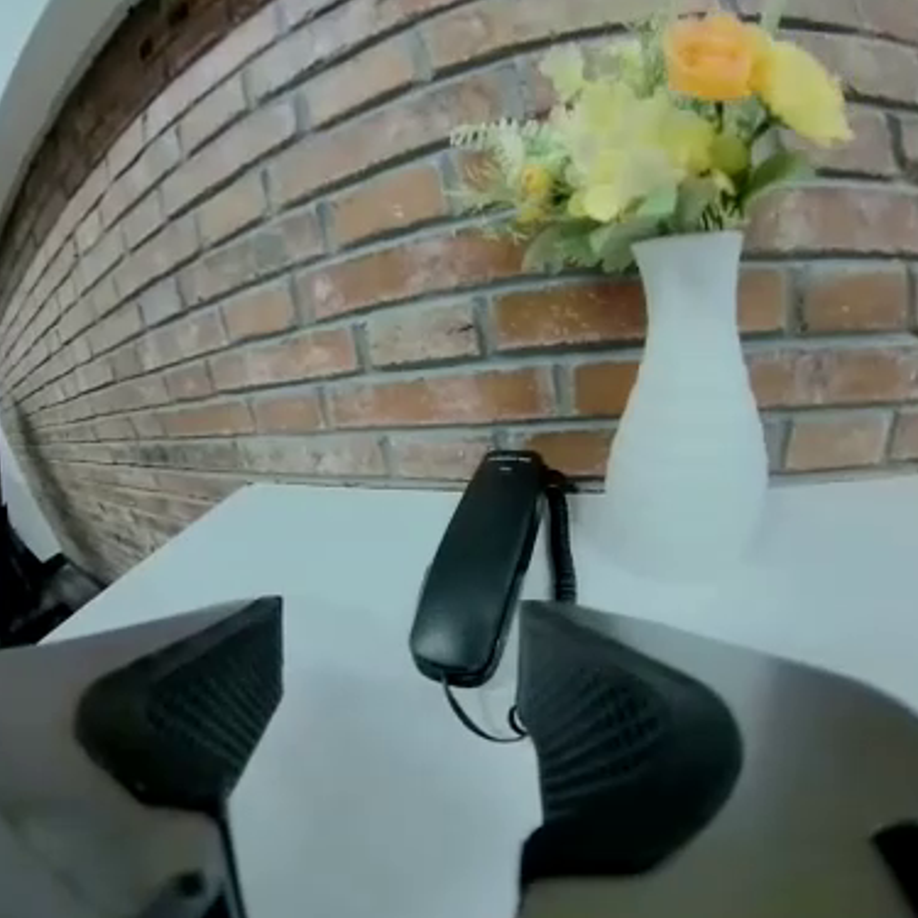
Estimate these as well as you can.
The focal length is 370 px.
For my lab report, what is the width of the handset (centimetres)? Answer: About 5.1 cm.
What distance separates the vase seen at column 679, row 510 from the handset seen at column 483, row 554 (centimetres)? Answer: About 11.6 cm.
